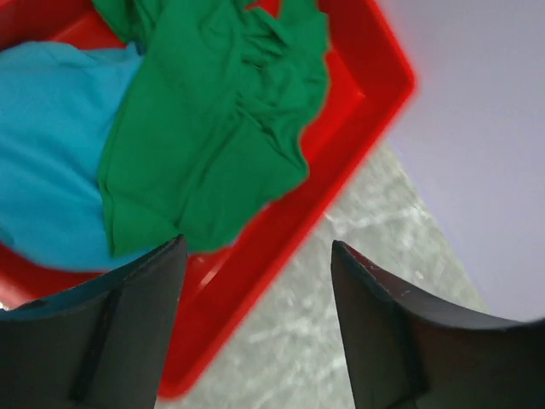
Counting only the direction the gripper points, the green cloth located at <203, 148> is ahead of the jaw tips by 15.9 cm.
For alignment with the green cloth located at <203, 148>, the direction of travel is left.
